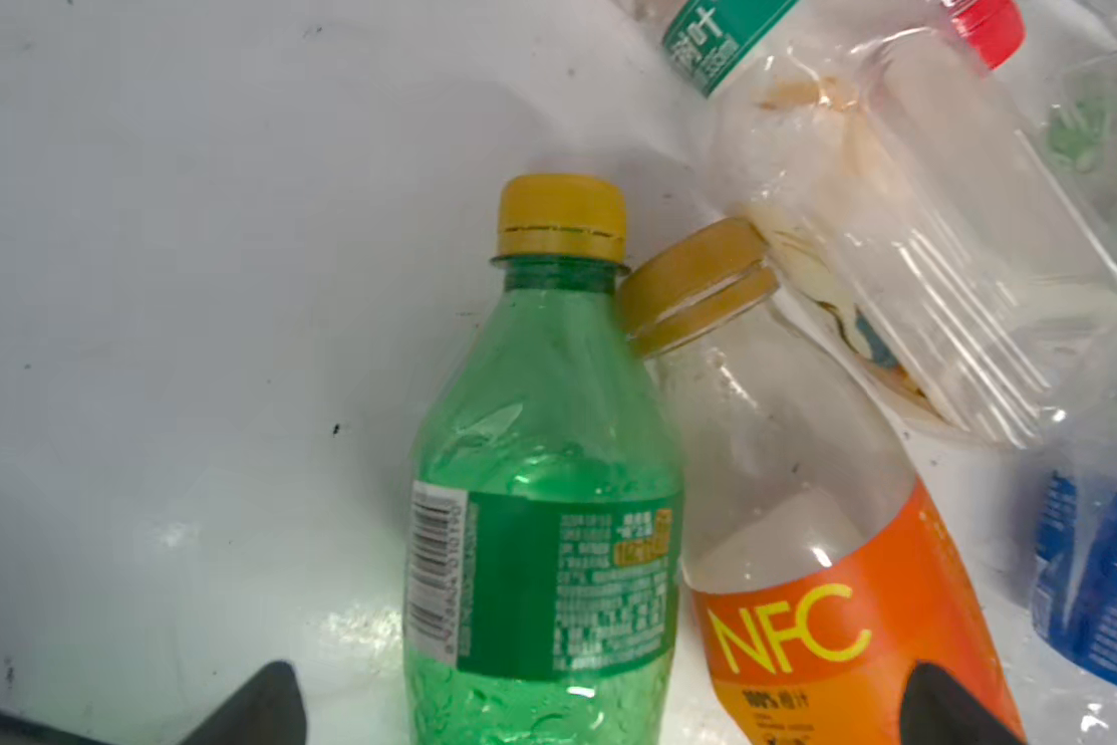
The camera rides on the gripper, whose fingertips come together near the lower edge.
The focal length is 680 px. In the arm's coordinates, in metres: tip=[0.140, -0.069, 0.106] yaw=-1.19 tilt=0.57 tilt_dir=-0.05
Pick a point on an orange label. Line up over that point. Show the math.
Orange label: pixel (819, 645)
Where the gripper would land: (554, 622)
Error right in the picture ≈ 0.065 m
Error up in the picture ≈ -0.016 m
Picture right, in the arm's axes = (cos(yaw), sin(yaw)) = (cos(-1.19), sin(-1.19)) = (0.372, -0.928)
Picture up, in the arm's axes = (-sin(yaw), cos(yaw)) = (0.928, 0.372)
Move = error right × picture right + error up × picture up = 0.065 × (0.372, -0.928) + (-0.016) × (0.928, 0.372) = (0.009, -0.066) m
Target = tip + move = (0.140, -0.069) + (0.009, -0.066) = (0.149, -0.135) m
Distance to move = √(0.009² + (-0.066)²) = 0.067 m
Already lined up (within 0.02 m)? 0.067 ≥ 0.02, so no
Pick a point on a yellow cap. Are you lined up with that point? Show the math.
Yellow cap: pixel (563, 218)
Where the gripper would land: (554, 622)
Error right in the picture ≈ 0.006 m
Error up in the picture ≈ 0.073 m
Picture right, in the arm's axes = (cos(yaw), sin(yaw)) = (cos(-1.19), sin(-1.19)) = (0.372, -0.928)
Picture up, in the arm's axes = (-sin(yaw), cos(yaw)) = (0.928, 0.372)
Move = error right × picture right + error up × picture up = 0.006 × (0.372, -0.928) + 0.073 × (0.928, 0.372) = (0.070, 0.022) m
Target = tip + move = (0.140, -0.069) + (0.070, 0.022) = (0.210, -0.047) m
Distance to move = √(0.070² + 0.022²) = 0.073 m
Lined up (within 0.02 m)? 0.073 ≥ 0.02, so no
